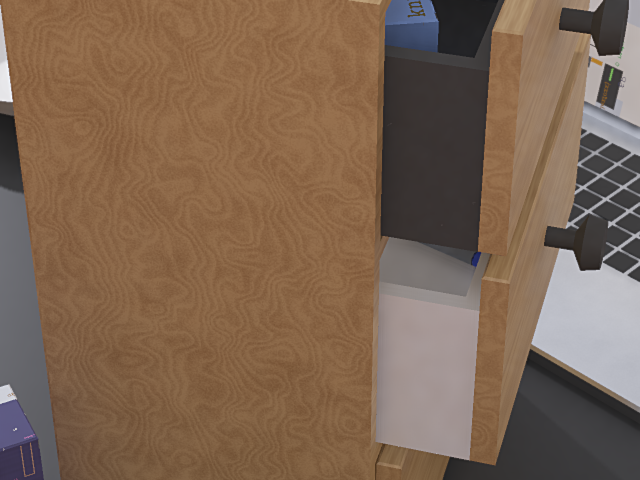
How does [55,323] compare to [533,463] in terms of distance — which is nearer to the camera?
[55,323]

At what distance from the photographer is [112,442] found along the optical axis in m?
0.854

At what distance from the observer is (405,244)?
3.088 feet

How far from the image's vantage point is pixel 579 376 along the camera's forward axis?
1041mm

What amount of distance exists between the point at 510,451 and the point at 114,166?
0.354 metres

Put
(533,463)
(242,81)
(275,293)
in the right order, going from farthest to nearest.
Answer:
(533,463), (275,293), (242,81)

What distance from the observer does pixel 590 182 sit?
1.193 metres

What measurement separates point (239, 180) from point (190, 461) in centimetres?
17.2

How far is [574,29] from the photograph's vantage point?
0.784 m

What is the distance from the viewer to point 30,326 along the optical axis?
3.589 feet

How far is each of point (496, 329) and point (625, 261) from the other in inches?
14.90

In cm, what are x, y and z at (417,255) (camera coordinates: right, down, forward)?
(5.1, 0.8, 93.4)

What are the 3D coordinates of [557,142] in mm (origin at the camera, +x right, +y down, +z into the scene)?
(112, -46, 839)

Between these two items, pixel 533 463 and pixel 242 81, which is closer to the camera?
pixel 242 81

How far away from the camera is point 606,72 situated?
4.060 ft

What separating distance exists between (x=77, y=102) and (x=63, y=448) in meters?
0.206

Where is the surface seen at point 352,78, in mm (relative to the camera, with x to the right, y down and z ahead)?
(13, -63, 691)

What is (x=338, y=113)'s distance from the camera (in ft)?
2.306

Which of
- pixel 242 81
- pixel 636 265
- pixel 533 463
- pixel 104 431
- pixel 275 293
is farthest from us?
pixel 636 265

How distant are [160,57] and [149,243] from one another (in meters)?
0.096

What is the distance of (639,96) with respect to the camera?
1224mm

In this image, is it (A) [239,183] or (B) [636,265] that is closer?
(A) [239,183]

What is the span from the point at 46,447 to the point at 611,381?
0.327 metres
